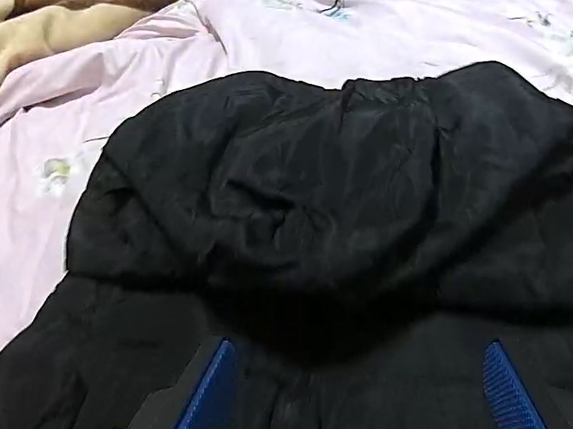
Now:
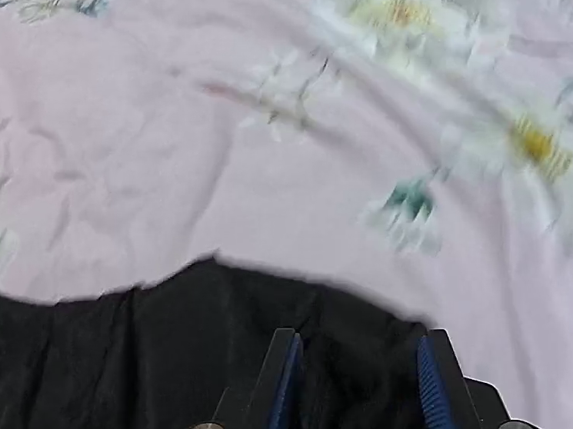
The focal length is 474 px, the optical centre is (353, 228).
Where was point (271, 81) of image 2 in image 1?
hidden
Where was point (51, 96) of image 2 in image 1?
[301, 61]
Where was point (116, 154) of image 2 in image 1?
hidden
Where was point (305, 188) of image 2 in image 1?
hidden
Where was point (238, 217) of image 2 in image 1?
hidden
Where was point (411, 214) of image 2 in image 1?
out of view
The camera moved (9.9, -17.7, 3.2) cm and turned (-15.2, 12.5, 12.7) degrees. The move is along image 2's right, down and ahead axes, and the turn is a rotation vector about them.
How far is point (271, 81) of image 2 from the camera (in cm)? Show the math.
Match in image 1: hidden, so can't triangulate
Depth ≈ 42.5 cm
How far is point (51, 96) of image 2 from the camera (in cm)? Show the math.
Match in image 1: (301, 61)
Lens distortion: too large to triangulate
Depth ≈ 45.3 cm
